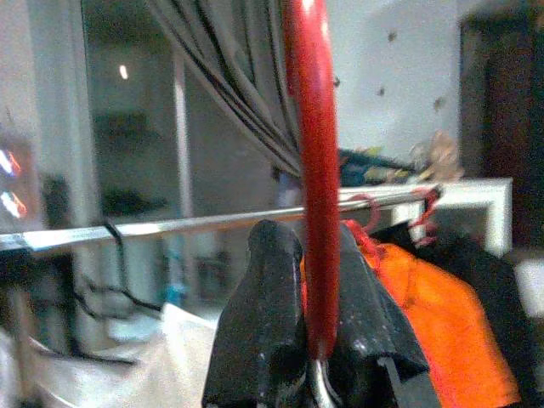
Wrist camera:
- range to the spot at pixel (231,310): 0.07 metres
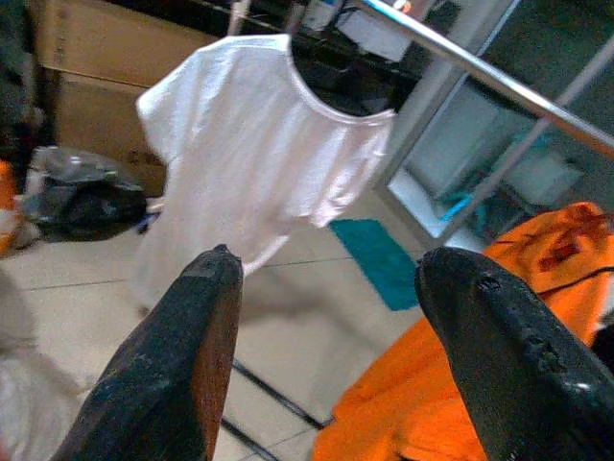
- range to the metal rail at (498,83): 0.46 metres
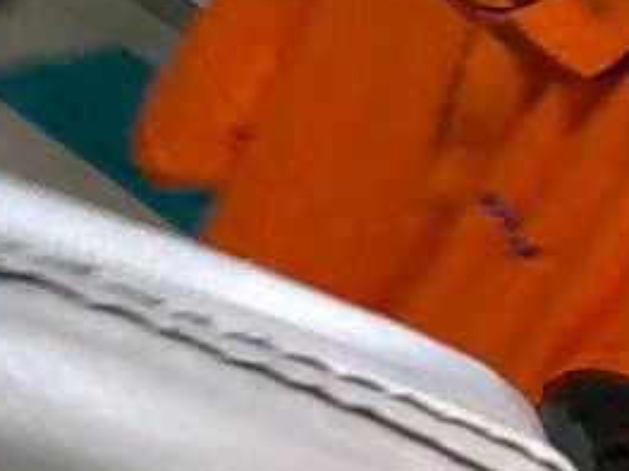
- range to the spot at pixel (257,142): 0.66 metres
